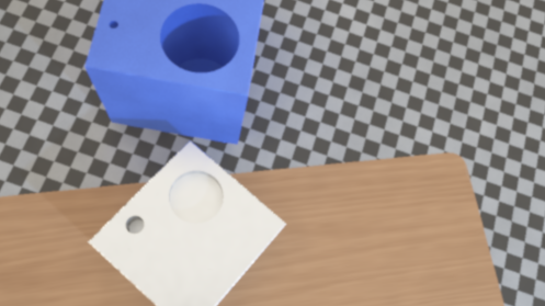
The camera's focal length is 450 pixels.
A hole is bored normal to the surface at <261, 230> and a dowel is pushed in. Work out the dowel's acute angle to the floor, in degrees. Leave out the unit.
90
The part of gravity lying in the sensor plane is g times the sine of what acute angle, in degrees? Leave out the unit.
21
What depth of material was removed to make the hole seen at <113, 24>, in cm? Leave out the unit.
0.4
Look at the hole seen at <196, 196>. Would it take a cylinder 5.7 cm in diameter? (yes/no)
no
